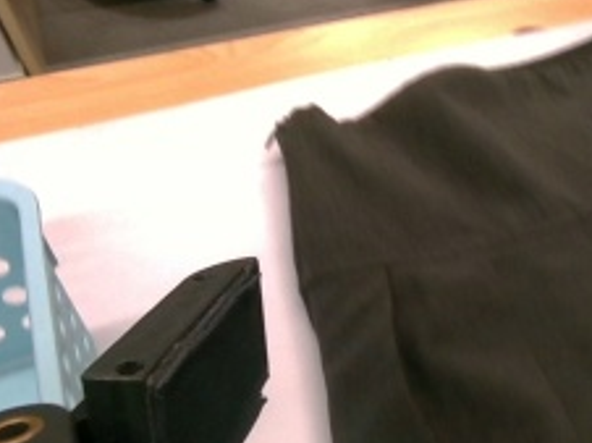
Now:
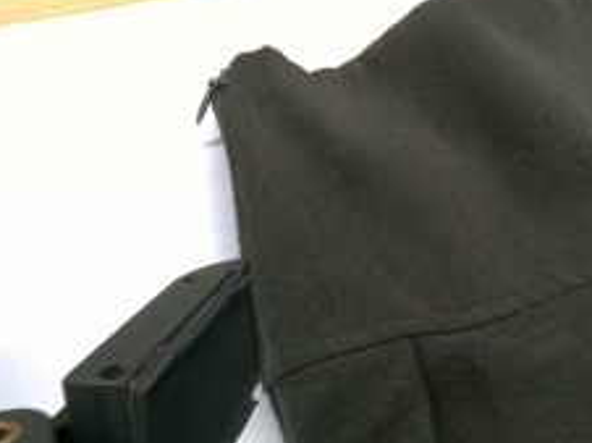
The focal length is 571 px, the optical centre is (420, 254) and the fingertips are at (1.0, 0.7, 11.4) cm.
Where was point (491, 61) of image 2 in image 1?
[450, 121]
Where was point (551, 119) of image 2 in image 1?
[486, 155]
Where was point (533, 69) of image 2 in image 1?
[477, 126]
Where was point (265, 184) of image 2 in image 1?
[308, 182]
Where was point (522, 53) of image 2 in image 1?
[471, 116]
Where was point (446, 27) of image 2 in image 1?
[424, 99]
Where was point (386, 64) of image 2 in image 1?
[386, 120]
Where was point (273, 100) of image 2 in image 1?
[315, 137]
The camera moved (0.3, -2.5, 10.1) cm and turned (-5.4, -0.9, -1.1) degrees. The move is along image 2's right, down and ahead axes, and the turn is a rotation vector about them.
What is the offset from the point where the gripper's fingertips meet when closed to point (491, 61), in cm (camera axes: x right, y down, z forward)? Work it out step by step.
In image 1: (450, 121)
Lens distortion: too large to triangulate
Depth by eye ≈ 21.4 cm
Right of the camera = (x − centre x) × depth ÷ focal length = (491 − 420) × 21.4 ÷ 571 = 2.7 cm
Down from the camera = (y − centre y) × depth ÷ focal length = (61 − 254) × 21.4 ÷ 571 = -7.2 cm
Offset = (right, down, depth) − fingertips = (2.7, -7.2, 21.4) − (1.0, 0.7, 11.4) = (1.7, -7.9, 10.0) cm
Between the fingers? no
